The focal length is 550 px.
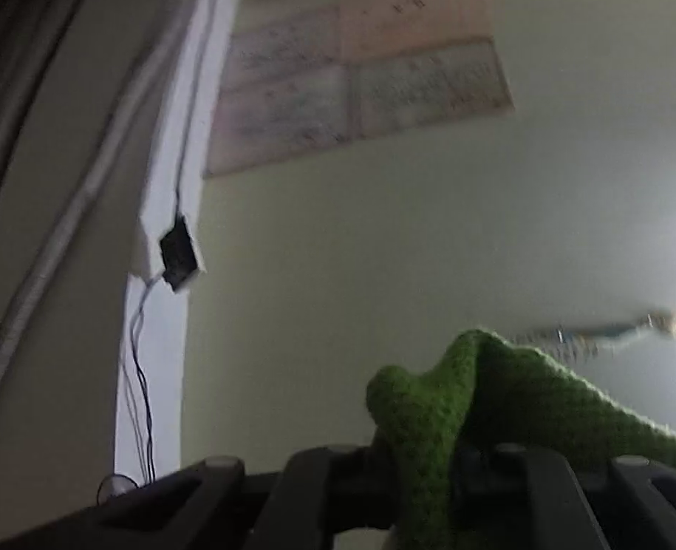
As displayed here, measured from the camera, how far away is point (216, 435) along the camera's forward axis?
0.786 m

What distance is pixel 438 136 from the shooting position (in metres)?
0.855

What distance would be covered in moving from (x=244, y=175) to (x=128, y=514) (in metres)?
0.905

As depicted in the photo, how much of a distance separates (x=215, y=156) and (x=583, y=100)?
65.7 cm

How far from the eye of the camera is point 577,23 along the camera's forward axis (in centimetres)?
86.5

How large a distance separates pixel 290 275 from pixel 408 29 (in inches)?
20.52

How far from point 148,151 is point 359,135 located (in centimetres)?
35.3

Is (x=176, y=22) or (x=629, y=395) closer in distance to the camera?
(x=629, y=395)

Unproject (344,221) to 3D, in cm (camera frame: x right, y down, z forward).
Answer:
(1.0, -8.3, 84.7)

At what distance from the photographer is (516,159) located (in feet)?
2.615

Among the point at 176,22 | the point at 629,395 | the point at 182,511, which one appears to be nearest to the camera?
the point at 182,511

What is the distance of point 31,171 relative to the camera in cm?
91.6

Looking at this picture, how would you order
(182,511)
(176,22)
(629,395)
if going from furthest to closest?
(176,22), (629,395), (182,511)

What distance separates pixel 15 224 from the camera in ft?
2.865

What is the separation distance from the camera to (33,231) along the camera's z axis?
84.5 centimetres

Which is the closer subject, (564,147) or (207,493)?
(207,493)

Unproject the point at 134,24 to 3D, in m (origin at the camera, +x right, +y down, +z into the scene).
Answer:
(-0.444, -0.519, 1.006)

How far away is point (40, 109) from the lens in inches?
39.39

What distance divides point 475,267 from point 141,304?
487mm

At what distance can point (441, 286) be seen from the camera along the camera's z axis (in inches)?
29.86

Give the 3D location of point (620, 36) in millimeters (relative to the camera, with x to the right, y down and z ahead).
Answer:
(496, -442, 829)

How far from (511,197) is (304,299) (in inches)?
13.52

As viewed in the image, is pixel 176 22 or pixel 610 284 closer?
pixel 610 284
